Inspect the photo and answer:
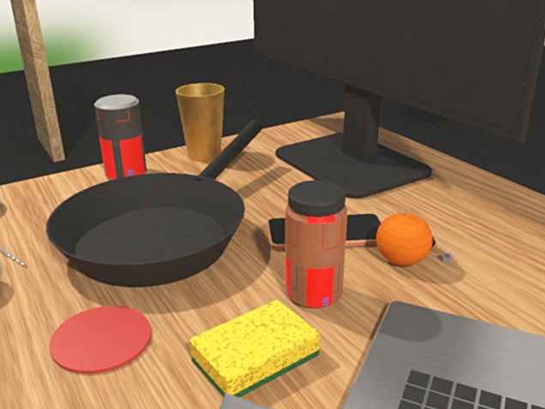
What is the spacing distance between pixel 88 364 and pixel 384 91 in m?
0.543

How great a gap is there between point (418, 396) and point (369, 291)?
16.7 centimetres

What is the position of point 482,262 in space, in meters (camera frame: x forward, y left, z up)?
(0.683, -0.244, -0.067)

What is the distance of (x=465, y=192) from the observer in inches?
33.39

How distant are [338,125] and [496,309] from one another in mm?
586

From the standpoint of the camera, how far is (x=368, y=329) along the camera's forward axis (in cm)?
57.4

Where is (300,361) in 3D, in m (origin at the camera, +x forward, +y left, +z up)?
(0.527, -0.026, -0.142)

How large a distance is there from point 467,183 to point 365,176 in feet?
0.494

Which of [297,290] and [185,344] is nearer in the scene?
[185,344]

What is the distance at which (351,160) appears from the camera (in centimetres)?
93.6

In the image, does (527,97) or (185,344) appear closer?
(185,344)

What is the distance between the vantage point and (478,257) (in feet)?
2.274

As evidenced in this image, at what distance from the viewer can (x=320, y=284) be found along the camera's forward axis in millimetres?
585

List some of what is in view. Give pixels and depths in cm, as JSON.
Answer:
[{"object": "cup", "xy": [202, 119], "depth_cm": 92.3}, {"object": "coaster", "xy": [100, 340], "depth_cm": 55.5}, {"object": "sponge", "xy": [254, 348], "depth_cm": 51.0}]

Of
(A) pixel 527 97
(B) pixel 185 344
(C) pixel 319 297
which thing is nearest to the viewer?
(B) pixel 185 344

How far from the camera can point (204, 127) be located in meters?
0.932

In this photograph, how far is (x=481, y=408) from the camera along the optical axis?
46.7 centimetres

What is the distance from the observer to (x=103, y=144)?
2.864 ft
